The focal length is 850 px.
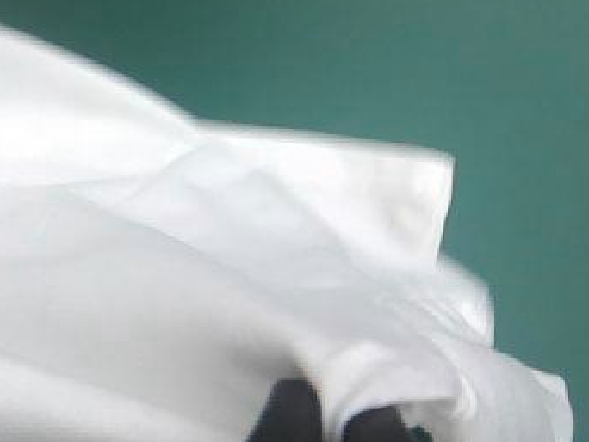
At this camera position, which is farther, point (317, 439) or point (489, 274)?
point (489, 274)

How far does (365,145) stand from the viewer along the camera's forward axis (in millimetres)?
365

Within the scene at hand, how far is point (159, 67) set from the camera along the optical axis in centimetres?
38.6

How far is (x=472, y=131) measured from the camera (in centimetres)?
36.9

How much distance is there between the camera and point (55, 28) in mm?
393

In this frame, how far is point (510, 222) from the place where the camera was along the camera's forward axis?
354 mm

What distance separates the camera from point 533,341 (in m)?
0.338

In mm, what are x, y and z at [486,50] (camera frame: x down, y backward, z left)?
(-77, -382, -87)

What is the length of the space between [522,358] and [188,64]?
19.3 centimetres

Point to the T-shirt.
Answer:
(64, 293)

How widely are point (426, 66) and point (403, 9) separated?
3.1 cm

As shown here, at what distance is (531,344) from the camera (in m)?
0.337

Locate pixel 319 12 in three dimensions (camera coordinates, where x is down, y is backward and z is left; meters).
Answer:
(-0.096, -0.393, -0.012)

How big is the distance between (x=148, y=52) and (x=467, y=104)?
0.145 meters

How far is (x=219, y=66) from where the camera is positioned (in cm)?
38.5
